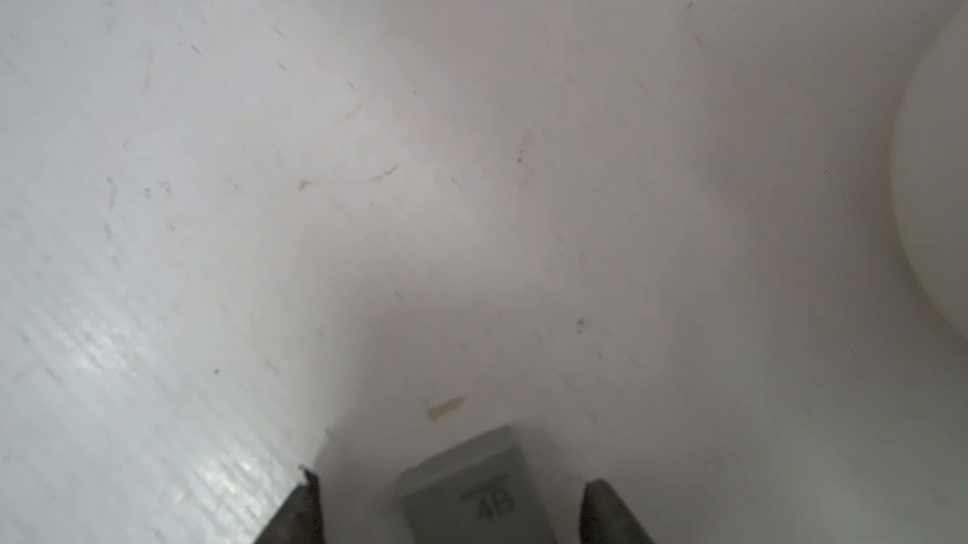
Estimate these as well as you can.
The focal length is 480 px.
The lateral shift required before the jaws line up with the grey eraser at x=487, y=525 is 7mm to the right.
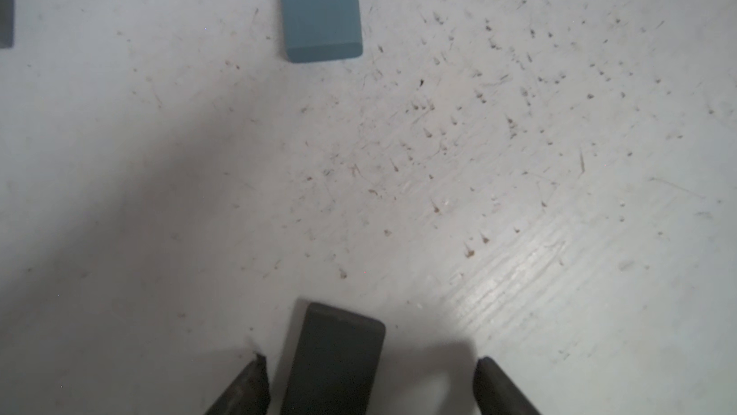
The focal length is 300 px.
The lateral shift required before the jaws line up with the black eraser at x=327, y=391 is 12mm to the left.
